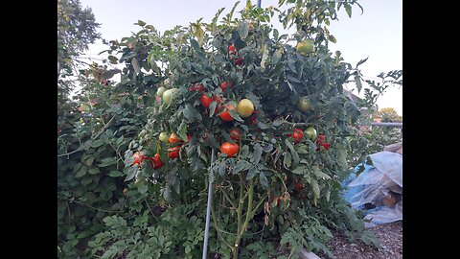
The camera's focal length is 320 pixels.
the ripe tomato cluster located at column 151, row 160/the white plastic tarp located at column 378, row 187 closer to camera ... The ripe tomato cluster
